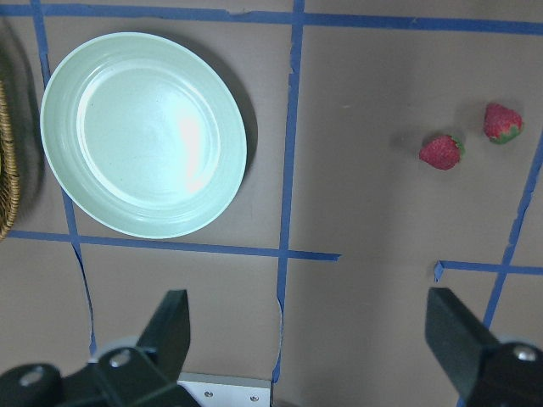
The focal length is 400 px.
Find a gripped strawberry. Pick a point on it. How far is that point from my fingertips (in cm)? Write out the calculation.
Where the fingertips would meet: at (306, 298), depth: about 15.9 cm
Gripped strawberry: at (442, 153), depth: about 35.2 cm
Ahead = object depth - fingertip depth = 35.2 - 15.9 = 19.3 cm
Right of the fingertips: about 13.5 cm
Down from the fingertips: about -8.3 cm
Straight-line distance = sqrt(ahead^2 + right^2 + down^2) = sqrt(19.3^2 + 13.5^2 + (-8.3)^2) = 25.0 cm
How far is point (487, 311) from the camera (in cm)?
44.6
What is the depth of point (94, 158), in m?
0.398
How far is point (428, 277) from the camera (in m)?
0.434
